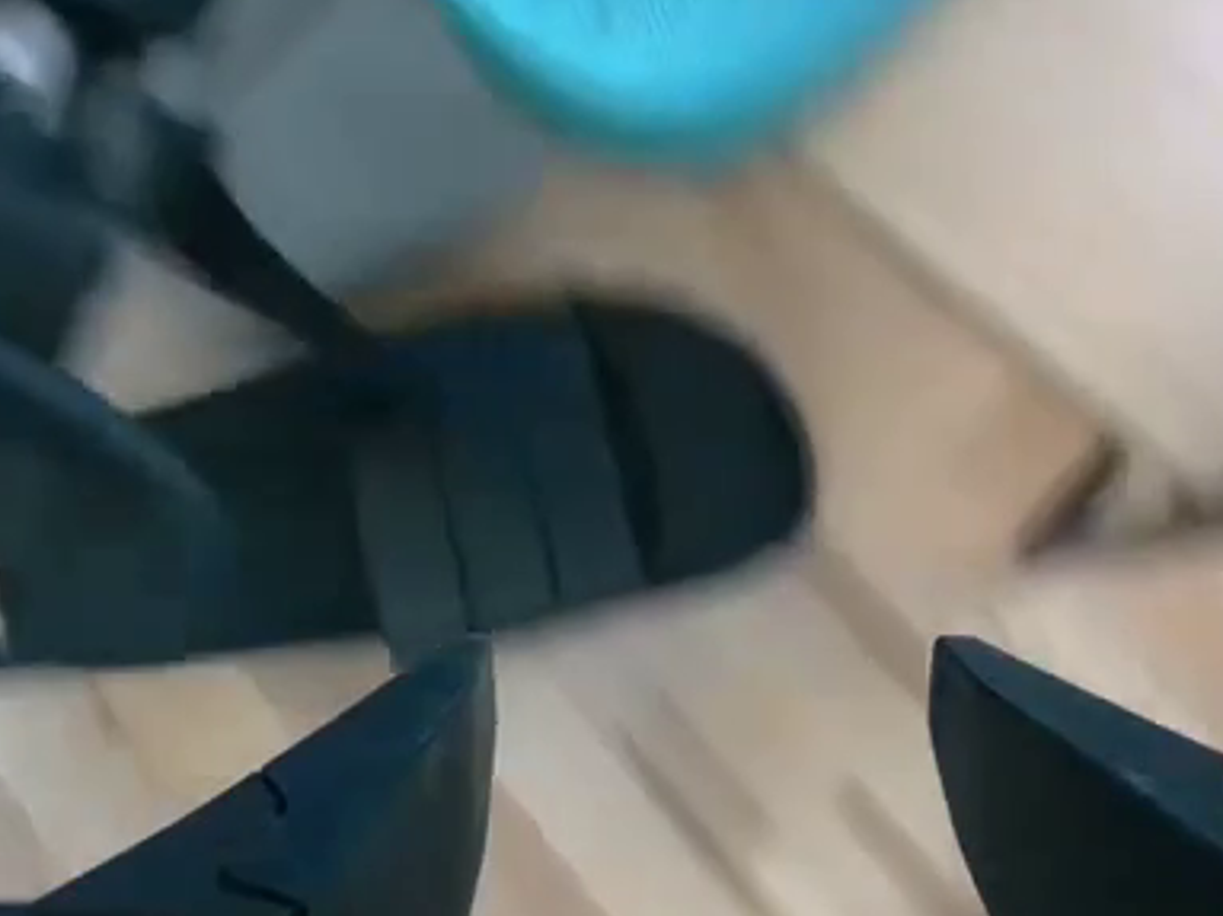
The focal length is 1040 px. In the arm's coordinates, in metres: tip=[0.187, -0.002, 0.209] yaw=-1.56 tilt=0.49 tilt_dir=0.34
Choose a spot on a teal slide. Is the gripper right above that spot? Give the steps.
Teal slide: at (662, 39)
Where the gripper would land: (796, 644)
Gap right in the picture ≈ -0.016 m
Gap up in the picture ≈ 0.099 m
Picture right, in the arm's axes = (cos(yaw), sin(yaw)) = (cos(-1.56), sin(-1.56)) = (0.011, -1.000)
Picture up, in the arm's axes = (-sin(yaw), cos(yaw)) = (1.000, 0.011)
Move = gap right * picture right + gap up * picture up = -0.016 * (0.011, -1.000) + 0.099 * (1.000, 0.011) = (0.099, 0.017) m
New position = tip + move = (0.187, -0.002) + (0.099, 0.017) = (0.286, 0.015) m
Length of the move = sqrt(0.099^2 + 0.017^2) = 0.100 m
Lined up (within 0.02 m)? 0.100 >= 0.02, so no
